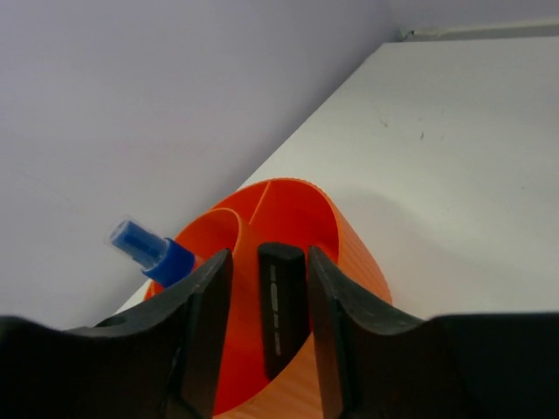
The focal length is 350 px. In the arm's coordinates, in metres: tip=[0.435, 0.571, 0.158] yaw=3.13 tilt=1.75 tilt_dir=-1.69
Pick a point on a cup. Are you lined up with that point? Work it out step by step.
Cup: pixel (354, 253)
Going straight down, the gripper lands at: (269, 256)
Error right in the picture ~ 0.029 m
Error up in the picture ~ 0.012 m
Picture right, in the arm's axes = (cos(yaw), sin(yaw)) = (cos(3.13), sin(3.13)) = (-1.000, 0.012)
Picture up, in the arm's axes = (-sin(yaw), cos(yaw)) = (-0.012, -1.000)
Move = error right * picture right + error up * picture up = 0.029 * (-1.000, 0.012) + 0.012 * (-0.012, -1.000) = (-0.029, -0.012) m
Goal = tip + move = (0.435, 0.571) + (-0.029, -0.012) = (0.406, 0.559) m
Distance to move = sqrt((-0.029)**2 + (-0.012)**2) = 0.031 m
Lined up (within 0.02 m)? 0.031 >= 0.02, so no
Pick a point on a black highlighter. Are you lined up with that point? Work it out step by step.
Black highlighter: pixel (280, 305)
Going straight down, the gripper lands at: (269, 256)
Error right in the picture ~ -0.003 m
Error up in the picture ~ -0.015 m
Picture right, in the arm's axes = (cos(yaw), sin(yaw)) = (cos(3.13), sin(3.13)) = (-1.000, 0.012)
Picture up, in the arm's axes = (-sin(yaw), cos(yaw)) = (-0.012, -1.000)
Move = error right * picture right + error up * picture up = -0.003 * (-1.000, 0.012) + (-0.015) * (-0.012, -1.000) = (0.003, 0.015) m
Goal = tip + move = (0.435, 0.571) + (0.003, 0.015) = (0.438, 0.586) m
Distance to move = sqrt(0.003**2 + 0.015**2) = 0.015 m
Lined up (within 0.02 m)? 0.015 < 0.02, so yes
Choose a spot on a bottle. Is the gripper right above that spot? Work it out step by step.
Bottle: pixel (150, 250)
Going straight down, the gripper lands at: (269, 256)
Error right in the picture ~ -0.050 m
Error up in the picture ~ 0.010 m
Picture right, in the arm's axes = (cos(yaw), sin(yaw)) = (cos(3.13), sin(3.13)) = (-1.000, 0.012)
Picture up, in the arm's axes = (-sin(yaw), cos(yaw)) = (-0.012, -1.000)
Move = error right * picture right + error up * picture up = -0.050 * (-1.000, 0.012) + 0.010 * (-0.012, -1.000) = (0.050, -0.011) m
Goal = tip + move = (0.435, 0.571) + (0.050, -0.011) = (0.485, 0.560) m
Distance to move = sqrt(0.050**2 + (-0.011)**2) = 0.051 m
Lined up (within 0.02 m)? 0.051 >= 0.02, so no
